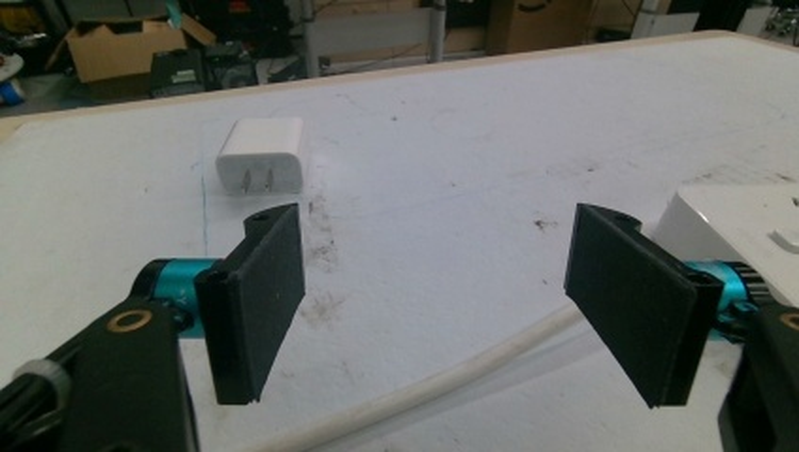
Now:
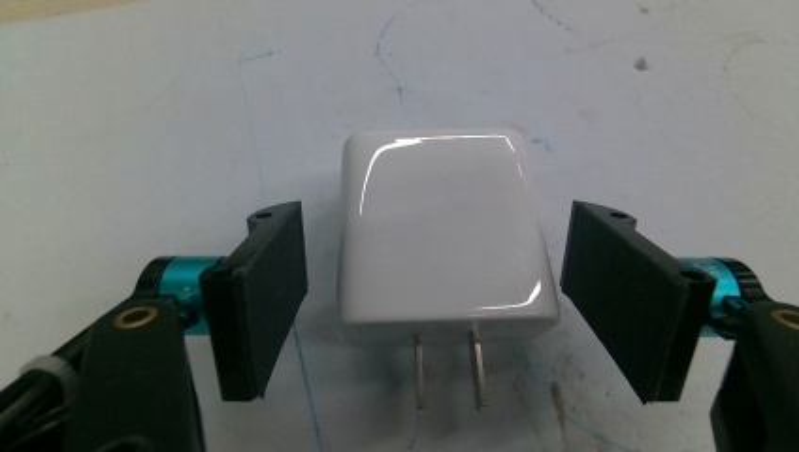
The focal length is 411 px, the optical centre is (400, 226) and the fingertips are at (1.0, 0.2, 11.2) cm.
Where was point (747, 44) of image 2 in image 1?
[446, 111]
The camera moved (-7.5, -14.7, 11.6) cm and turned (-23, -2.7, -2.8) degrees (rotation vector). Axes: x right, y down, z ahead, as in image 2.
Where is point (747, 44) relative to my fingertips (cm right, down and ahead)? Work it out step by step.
Same point in image 1: (446, 111)
Lens distortion: small
Without the rotation = (446, 111) rotated by (23, 2.7, 2.8) degrees = (491, -101)
Parallax in x = 491 - 747 = -256 px
Pixels from centre = 491 - 400 = 91 px
Depth = (focal length * move right - pixels from centre * move ahead) / parallax = (411 * (-7.5) - 91 * 11.6) / (-256) = (-3082.5 - 1055.6) / (-256) = -4138.1 / (-256) = 16.2 cm
Right of the camera ≈ 13.8 cm
Down from the camera ≈ -7.3 cm
From the fingertips = (right, down, depth) - fingertips = (13.8, -7.3, 16.2) - (1.0, 0.2, 11.2) = (12.8, -7.5, 5.0) cm
Would the fingertips close on that exact spot? no
